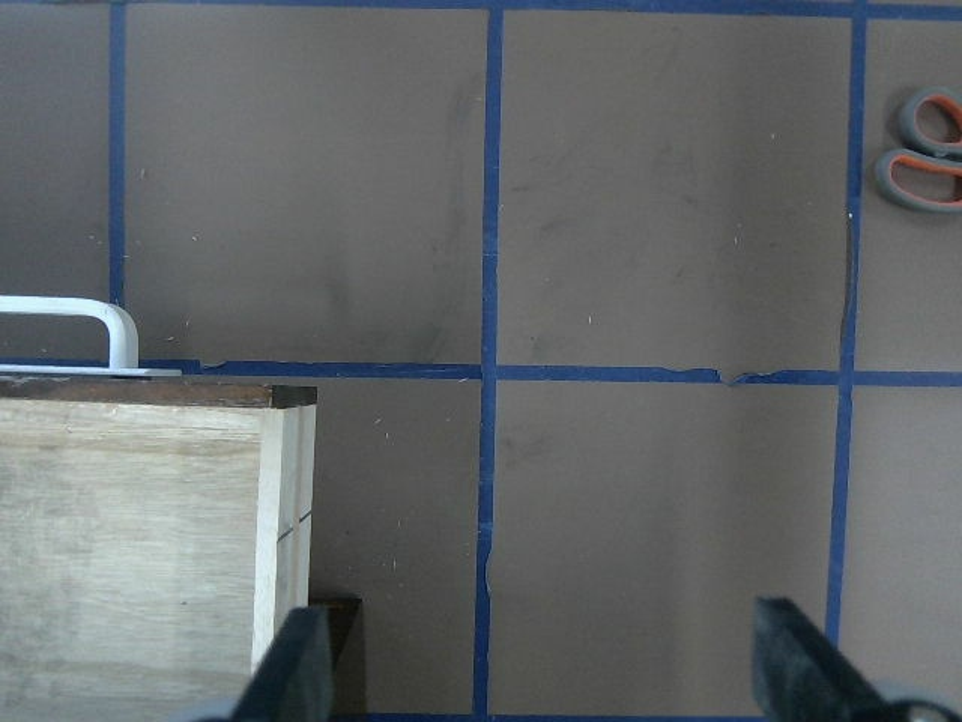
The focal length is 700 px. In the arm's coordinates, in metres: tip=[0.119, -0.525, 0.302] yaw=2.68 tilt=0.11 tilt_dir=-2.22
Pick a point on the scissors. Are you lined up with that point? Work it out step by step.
Scissors: pixel (929, 154)
Going straight down, the gripper lands at: (497, 451)
Offset right in the picture ≈ 0.284 m
Offset up in the picture ≈ 0.188 m
Picture right, in the arm's axes = (cos(yaw), sin(yaw)) = (cos(2.68), sin(2.68)) = (-0.895, 0.445)
Picture up, in the arm's axes = (-sin(yaw), cos(yaw)) = (-0.445, -0.895)
Move = offset right · picture right + offset up · picture up = 0.284 · (-0.895, 0.445) + 0.188 · (-0.445, -0.895) = (-0.338, -0.042) m
Goal = tip + move = (0.119, -0.525) + (-0.338, -0.042) = (-0.219, -0.567) m
Distance to move = √((-0.338)² + (-0.042)²) = 0.341 m
Lined up (within 0.02 m)? 0.341 ≥ 0.02, so no
